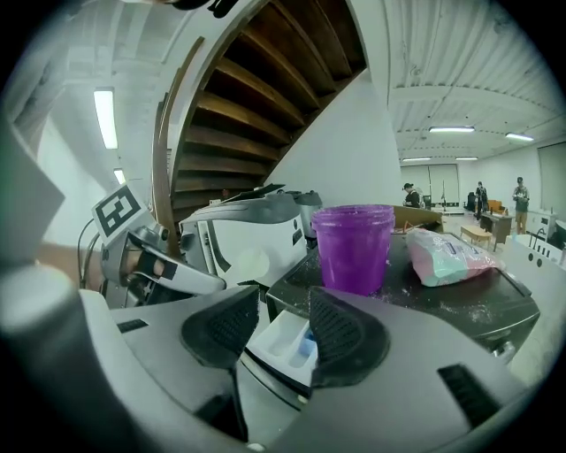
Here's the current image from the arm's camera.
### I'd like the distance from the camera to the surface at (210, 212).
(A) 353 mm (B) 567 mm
B

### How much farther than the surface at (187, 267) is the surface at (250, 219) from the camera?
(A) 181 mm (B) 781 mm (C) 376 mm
C

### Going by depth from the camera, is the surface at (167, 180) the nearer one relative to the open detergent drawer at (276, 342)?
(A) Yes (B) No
B

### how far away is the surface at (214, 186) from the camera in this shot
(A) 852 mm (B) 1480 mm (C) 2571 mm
B

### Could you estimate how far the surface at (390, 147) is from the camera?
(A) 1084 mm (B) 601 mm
A

